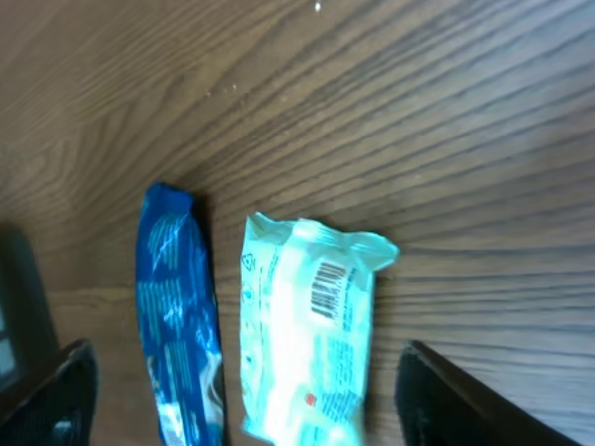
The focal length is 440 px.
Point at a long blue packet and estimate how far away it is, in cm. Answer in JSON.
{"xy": [175, 297], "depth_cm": 25.8}
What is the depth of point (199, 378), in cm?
27.2
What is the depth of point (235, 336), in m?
0.271
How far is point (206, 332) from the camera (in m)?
0.270
